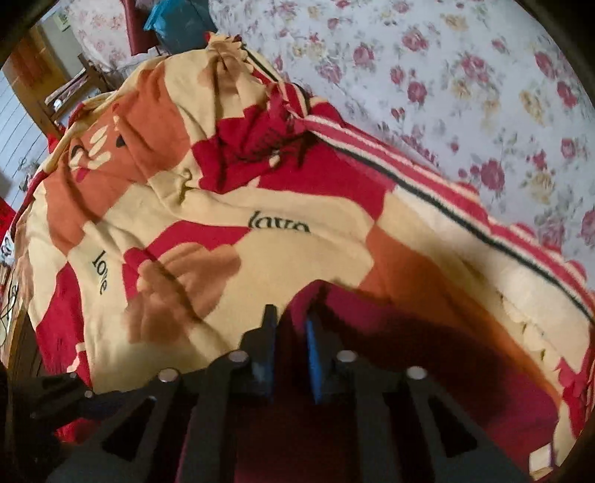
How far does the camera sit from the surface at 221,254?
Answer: 6.7 inches
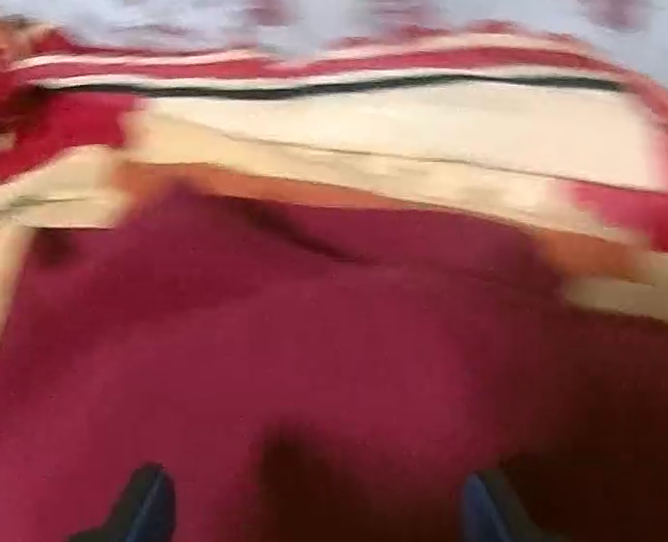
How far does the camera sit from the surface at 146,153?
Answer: 12.0 inches
